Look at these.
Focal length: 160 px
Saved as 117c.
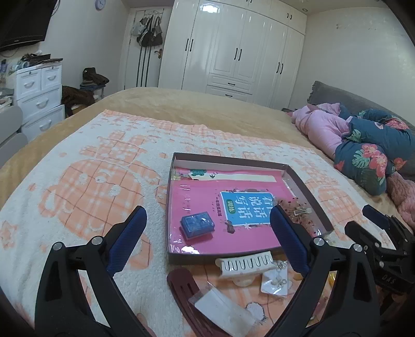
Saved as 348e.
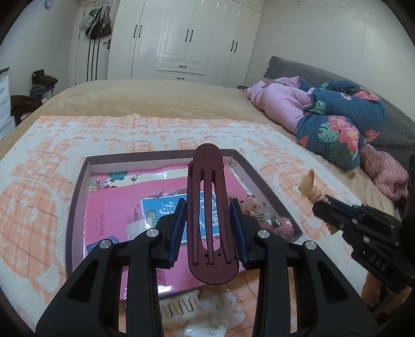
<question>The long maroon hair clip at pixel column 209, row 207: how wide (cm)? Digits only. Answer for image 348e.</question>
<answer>3.0</answer>
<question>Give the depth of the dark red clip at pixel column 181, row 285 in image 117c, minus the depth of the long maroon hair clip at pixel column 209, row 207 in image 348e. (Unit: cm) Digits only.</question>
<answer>2.8</answer>
